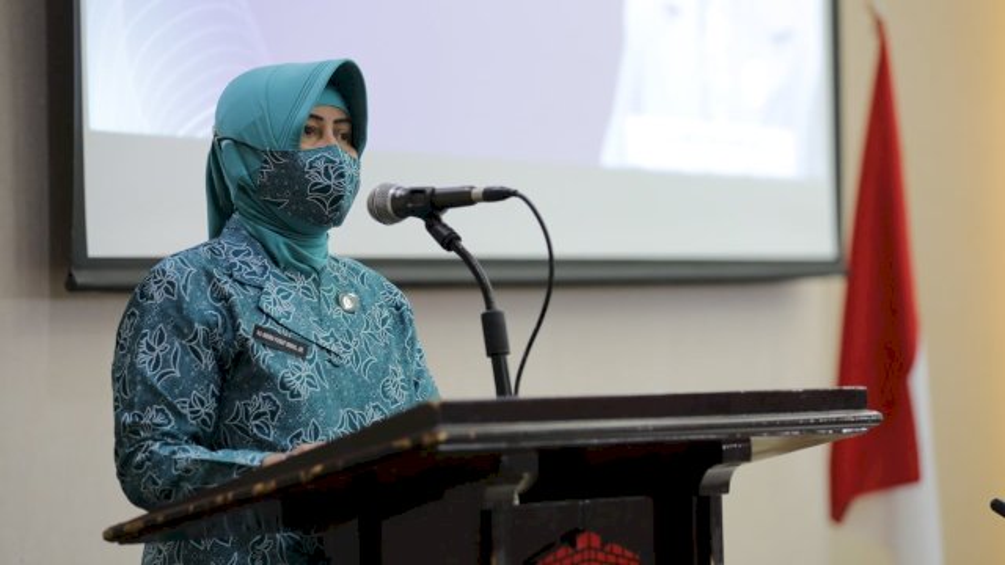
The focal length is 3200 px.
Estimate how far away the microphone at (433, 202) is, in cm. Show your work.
Edge pixels: (367, 197), (517, 196)
True size across the view ≈ 20.3 cm
Apparent size = √((517 − 367)² + (197 − 196)²) = 150 px
Distance from the camera = focal length × true size / apparent size = 3200 × 20.3 / 150 = 433.1 cm
